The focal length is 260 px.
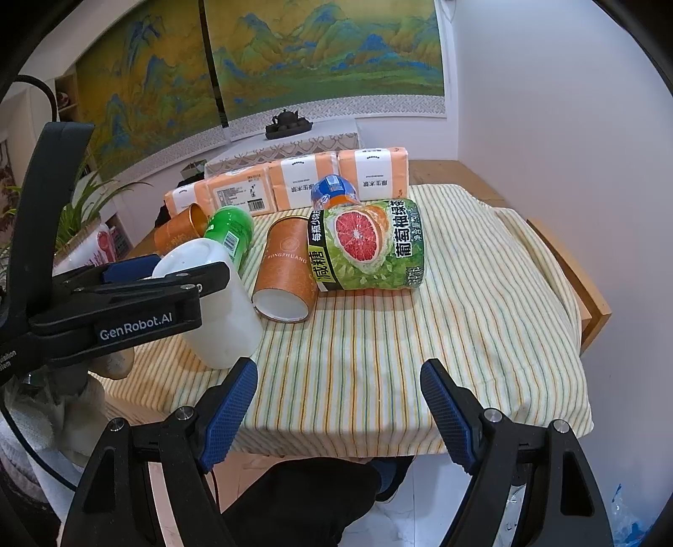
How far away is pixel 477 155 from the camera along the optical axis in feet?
4.14

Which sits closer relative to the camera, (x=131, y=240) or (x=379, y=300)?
(x=379, y=300)

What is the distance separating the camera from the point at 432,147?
1.53 m

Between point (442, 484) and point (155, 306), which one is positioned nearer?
point (155, 306)

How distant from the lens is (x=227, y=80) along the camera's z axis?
1192 millimetres

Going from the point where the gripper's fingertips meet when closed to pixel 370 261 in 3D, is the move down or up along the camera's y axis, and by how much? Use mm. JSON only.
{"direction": "up", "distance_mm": 61}

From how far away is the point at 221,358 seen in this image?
20.4 cm

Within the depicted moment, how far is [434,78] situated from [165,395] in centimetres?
195.2

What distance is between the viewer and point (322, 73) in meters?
1.21

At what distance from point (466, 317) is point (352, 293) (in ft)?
0.38

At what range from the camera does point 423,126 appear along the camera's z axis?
1.43 metres

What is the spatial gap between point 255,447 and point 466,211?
1.375ft

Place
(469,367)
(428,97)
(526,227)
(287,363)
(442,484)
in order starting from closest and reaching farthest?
(469,367) → (287,363) → (526,227) → (442,484) → (428,97)

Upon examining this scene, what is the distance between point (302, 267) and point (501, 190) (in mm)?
1359

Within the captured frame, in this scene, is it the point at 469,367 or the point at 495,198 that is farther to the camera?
the point at 495,198

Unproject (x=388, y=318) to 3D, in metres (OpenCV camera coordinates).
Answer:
(0.046, 0.025, 0.234)

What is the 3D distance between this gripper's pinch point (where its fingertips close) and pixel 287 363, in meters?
0.10

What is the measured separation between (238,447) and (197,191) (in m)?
0.41

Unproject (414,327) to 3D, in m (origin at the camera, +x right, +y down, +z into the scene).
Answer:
(0.069, 0.032, 0.223)

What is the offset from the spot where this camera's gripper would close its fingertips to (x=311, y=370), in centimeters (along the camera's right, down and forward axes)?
(-2.3, 2.8, 7.5)

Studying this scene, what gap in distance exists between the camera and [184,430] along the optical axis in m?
0.06

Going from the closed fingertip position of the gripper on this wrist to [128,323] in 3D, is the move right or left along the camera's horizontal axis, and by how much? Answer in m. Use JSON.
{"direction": "left", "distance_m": 0.087}

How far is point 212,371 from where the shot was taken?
8.30 inches

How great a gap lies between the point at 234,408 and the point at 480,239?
0.34m

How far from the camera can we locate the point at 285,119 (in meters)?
1.09

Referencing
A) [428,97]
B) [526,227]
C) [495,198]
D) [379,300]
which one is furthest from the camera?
[428,97]

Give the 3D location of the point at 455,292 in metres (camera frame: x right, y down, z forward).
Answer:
(0.120, 0.001, 0.244)
